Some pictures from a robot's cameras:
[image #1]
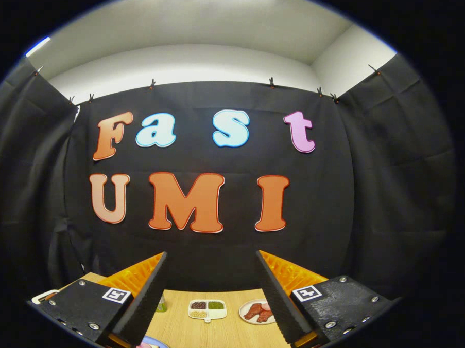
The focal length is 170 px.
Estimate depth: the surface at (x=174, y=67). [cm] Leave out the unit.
114.9

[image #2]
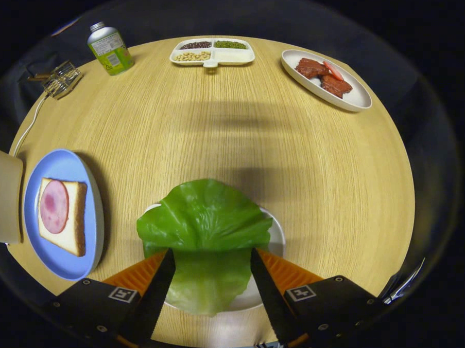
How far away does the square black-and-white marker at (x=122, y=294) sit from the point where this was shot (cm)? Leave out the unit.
5.0

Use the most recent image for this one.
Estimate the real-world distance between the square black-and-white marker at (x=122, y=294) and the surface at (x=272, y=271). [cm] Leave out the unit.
9.7

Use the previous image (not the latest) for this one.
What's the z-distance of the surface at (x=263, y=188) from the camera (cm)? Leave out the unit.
77.7

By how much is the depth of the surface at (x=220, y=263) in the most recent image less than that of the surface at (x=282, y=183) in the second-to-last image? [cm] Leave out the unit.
65.6

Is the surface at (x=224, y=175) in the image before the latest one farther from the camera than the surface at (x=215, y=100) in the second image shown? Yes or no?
Yes

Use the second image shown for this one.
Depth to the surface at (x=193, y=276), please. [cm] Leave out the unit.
12.8

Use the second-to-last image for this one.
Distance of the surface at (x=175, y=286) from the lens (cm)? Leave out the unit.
65.7

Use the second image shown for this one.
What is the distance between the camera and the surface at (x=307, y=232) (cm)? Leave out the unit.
16.6

